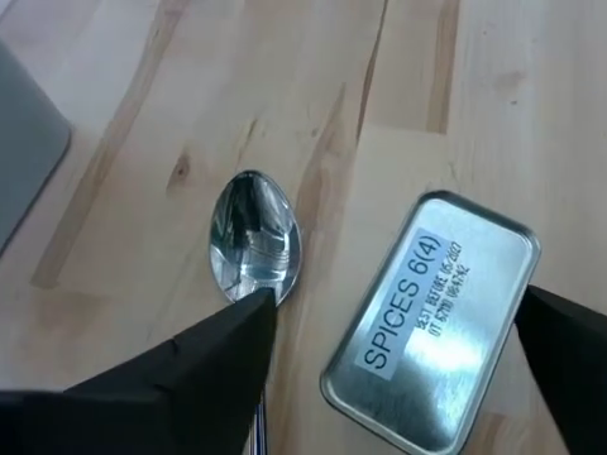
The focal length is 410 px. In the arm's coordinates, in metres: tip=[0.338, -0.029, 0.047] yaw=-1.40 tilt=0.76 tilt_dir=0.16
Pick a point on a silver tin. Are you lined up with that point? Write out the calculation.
Silver tin: pixel (405, 378)
Going straight down, the gripper lands at: (398, 302)
Gap right in the picture ≈ 0.000 m
Gap up in the picture ≈ -0.020 m
Picture right, in the arm's axes = (cos(yaw), sin(yaw)) = (cos(-1.40), sin(-1.40)) = (0.170, -0.985)
Picture up, in the arm's axes = (-sin(yaw), cos(yaw)) = (0.985, 0.170)
Move = gap right × picture right + gap up × picture up = 0.000 × (0.170, -0.985) + (-0.020) × (0.985, 0.170) = (-0.020, -0.003) m
Target = tip + move = (0.338, -0.029) + (-0.020, -0.003) = (0.318, -0.032) m
Length of the move = √((-0.020)² + (-0.003)²) = 0.02022 m
Lined up (within 0.02 m)? 0.02022 ≥ 0.02, so no
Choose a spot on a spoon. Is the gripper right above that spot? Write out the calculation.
Spoon: pixel (253, 223)
Going straight down, the gripper lands at: (398, 302)
Gap right in the picture ≈ -0.053 m
Gap up in the picture ≈ 0.044 m
Picture right, in the arm's axes = (cos(yaw), sin(yaw)) = (cos(-1.40), sin(-1.40)) = (0.170, -0.985)
Picture up, in the arm's axes = (-sin(yaw), cos(yaw)) = (0.985, 0.170)
Move = gap right × picture right + gap up × picture up = -0.053 × (0.170, -0.985) + 0.044 × (0.985, 0.170) = (0.034, 0.060) m
Target = tip + move = (0.338, -0.029) + (0.034, 0.060) = (0.372, 0.031) m
Length of the move = √(0.034² + 0.060²) = 0.069 m
Lined up (within 0.02 m)? 0.069 ≥ 0.02, so no
